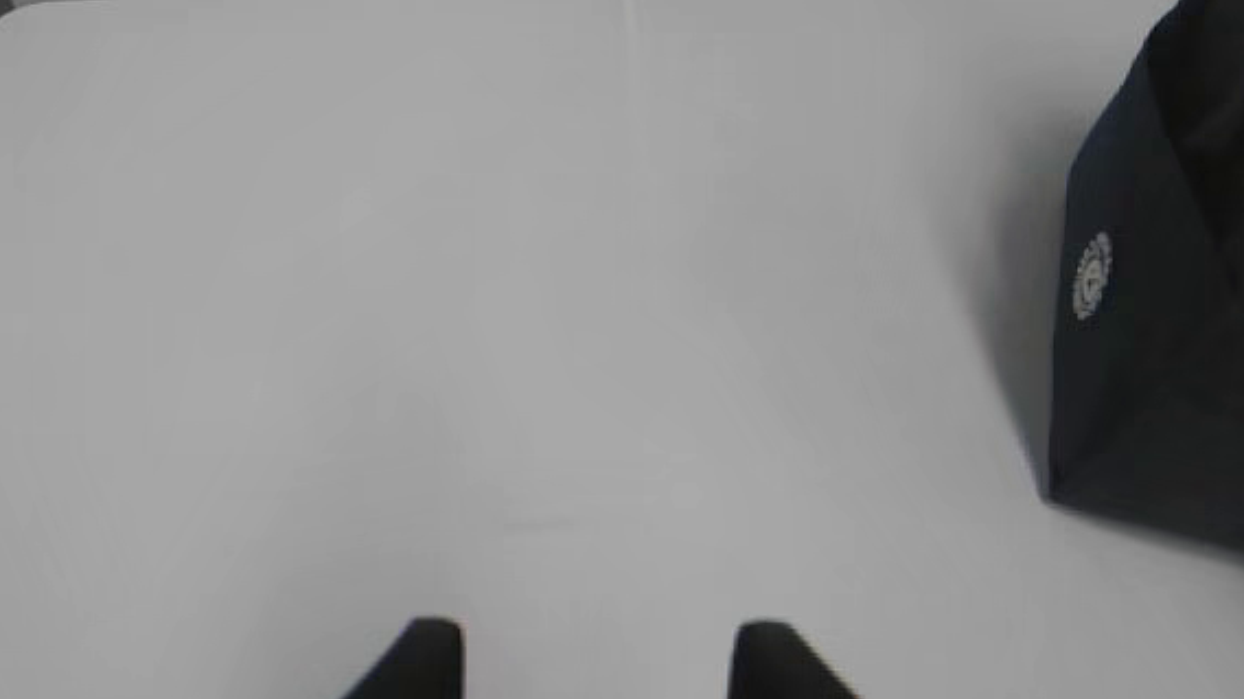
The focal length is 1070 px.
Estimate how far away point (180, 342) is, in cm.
47.7
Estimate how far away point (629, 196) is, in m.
0.55
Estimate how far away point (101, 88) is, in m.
0.61
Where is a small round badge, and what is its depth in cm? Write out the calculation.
Location: (1093, 272)
Edge pixels: (1076, 319), (1105, 232)
Size in pixels = √((1105 - 1076)² + (319 - 232)²) = 92 px
Real size ≈ 3.5 cm
Depth = focal length × real size / size in pixels = 1070 × 3.5 / 92 = 40.7 cm
